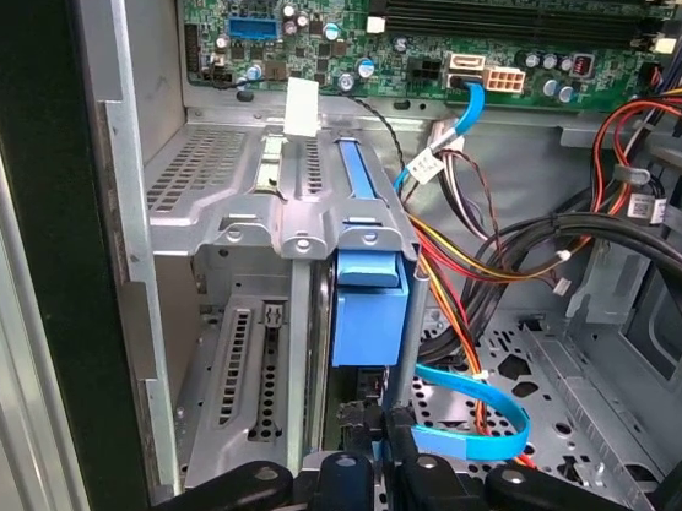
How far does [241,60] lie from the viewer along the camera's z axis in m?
0.240

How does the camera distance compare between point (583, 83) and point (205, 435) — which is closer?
point (205, 435)

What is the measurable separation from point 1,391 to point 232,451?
0.372 feet

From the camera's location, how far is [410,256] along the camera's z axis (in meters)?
0.139

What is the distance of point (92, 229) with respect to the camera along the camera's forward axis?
110mm

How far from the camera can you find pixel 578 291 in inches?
10.69

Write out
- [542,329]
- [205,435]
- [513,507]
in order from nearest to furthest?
[513,507] → [205,435] → [542,329]

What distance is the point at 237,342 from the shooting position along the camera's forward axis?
0.921ft

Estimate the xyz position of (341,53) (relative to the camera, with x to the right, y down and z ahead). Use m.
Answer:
(0.000, -0.102, 0.241)

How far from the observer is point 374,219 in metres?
0.141

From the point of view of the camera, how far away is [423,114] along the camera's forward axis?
0.888ft

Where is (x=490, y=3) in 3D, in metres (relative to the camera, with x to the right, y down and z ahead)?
(0.073, -0.124, 0.235)

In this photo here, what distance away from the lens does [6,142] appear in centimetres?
9.9

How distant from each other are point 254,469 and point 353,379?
0.064 m

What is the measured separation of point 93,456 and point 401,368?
0.100 meters

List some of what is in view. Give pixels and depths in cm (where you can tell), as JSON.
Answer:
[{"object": "disk", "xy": [369, 303], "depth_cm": 14.4}, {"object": "light-blue flat cable", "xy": [498, 446]}]

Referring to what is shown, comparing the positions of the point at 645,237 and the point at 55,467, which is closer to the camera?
the point at 55,467

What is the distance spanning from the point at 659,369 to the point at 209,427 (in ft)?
0.765
